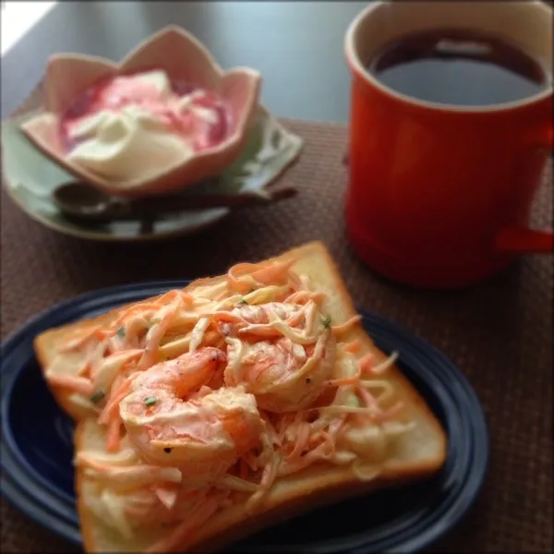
How wide is the shrimp @ (189, 419), so I know how far to open the claw? I need it in centimetres. No need to be exact.
=> About 4 cm across.
Quick one: the shrimp @ (189, 419) or the flower-shaped bowl @ (176, 68), which is farther out from the camera?
=> The flower-shaped bowl is farther.
Give me the longest visible dimension of the dark coffee in mug @ (460, 68). I need it in centimetres. No need to be exact.
=> I'd put the dark coffee in mug @ (460, 68) at 9 cm.
Which is the bigger of the two objects in reality, the spoon handle @ (200, 201) or the flower-shaped bowl @ (176, 68)?
=> I'd go with the flower-shaped bowl.
Does the spoon handle @ (200, 201) surpass 2 cm in width? (yes/no)
=> No.
Camera-to-spoon handle @ (200, 201) range? I need it in centimetres. No need to be exact.
=> The depth is 55 cm.
